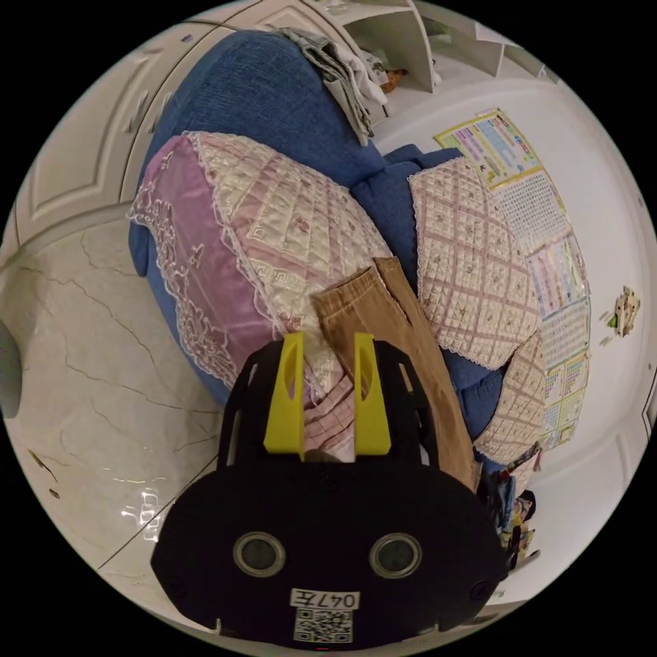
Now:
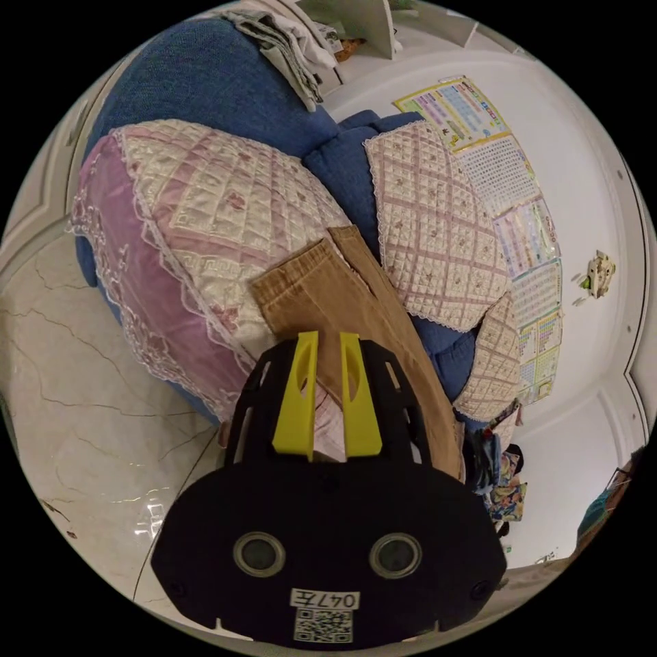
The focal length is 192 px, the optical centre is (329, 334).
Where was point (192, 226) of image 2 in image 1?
[267, 240]
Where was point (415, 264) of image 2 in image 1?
[449, 298]
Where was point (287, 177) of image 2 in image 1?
[339, 206]
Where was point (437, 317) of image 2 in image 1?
[467, 352]
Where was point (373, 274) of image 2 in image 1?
[410, 304]
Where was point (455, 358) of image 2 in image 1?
[481, 396]
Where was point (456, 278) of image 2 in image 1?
[488, 315]
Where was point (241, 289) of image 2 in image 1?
[305, 302]
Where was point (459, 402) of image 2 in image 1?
[480, 441]
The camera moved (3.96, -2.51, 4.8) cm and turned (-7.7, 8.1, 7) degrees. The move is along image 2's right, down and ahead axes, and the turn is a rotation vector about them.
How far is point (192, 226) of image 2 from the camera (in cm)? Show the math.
In image 1: (267, 240)
Lens distortion: too large to triangulate
Depth ≈ 24.4 cm
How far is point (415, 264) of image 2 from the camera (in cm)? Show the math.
In image 1: (449, 298)
Lens distortion: too large to triangulate
Depth ≈ 101.5 cm
